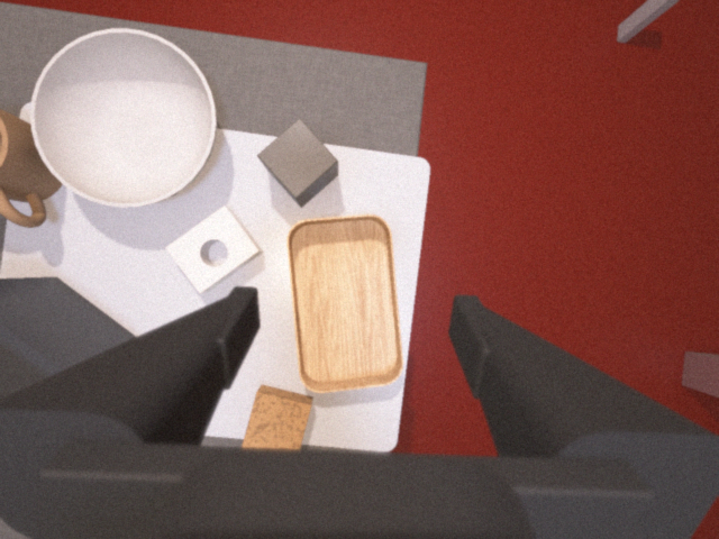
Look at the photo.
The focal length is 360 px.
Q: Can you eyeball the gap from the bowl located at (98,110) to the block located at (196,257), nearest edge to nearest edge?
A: 30 mm
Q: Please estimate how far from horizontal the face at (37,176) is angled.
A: 89 deg
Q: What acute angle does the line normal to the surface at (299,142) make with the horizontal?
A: 90 deg
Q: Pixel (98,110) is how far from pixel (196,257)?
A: 164 mm
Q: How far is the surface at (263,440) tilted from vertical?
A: 90 deg
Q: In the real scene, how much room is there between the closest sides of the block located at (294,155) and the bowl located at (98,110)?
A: 38 mm
